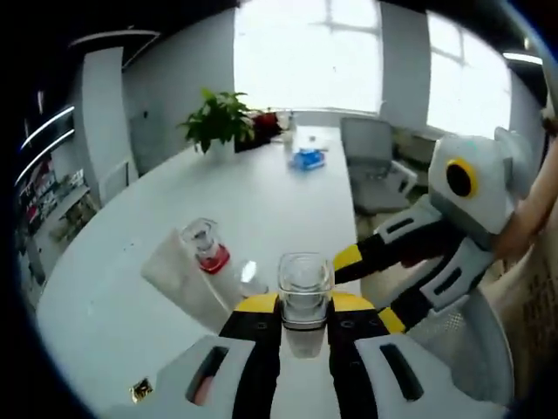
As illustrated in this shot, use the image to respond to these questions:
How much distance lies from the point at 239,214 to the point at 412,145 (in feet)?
6.358

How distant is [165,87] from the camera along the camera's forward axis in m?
1.570

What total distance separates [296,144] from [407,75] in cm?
164.4

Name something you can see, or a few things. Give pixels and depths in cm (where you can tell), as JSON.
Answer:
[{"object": "grey office chair", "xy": [375, 166], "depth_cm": 136.1}, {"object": "white tube", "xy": [180, 276], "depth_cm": 13.9}, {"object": "clear bottle", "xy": [305, 291]}]

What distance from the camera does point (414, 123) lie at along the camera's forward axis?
5.279ft

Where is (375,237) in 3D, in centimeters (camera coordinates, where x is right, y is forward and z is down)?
(6.7, 14.8, 2.0)

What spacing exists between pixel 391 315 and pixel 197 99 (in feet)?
8.570

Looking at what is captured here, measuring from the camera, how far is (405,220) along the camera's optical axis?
0.460 feet

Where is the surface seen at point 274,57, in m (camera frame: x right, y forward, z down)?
(-0.254, 1.465, -1.730)

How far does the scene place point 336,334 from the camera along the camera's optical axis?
0.208 ft

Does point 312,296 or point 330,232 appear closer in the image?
point 312,296

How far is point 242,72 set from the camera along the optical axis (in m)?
1.582

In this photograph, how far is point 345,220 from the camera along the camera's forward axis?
43.9 cm

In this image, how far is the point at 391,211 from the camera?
108.9 centimetres

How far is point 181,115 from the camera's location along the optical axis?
185.5 centimetres

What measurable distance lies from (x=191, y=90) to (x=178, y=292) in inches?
101.46

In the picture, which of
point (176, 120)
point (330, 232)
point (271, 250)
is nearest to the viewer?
point (271, 250)

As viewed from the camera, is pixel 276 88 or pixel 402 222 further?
pixel 276 88
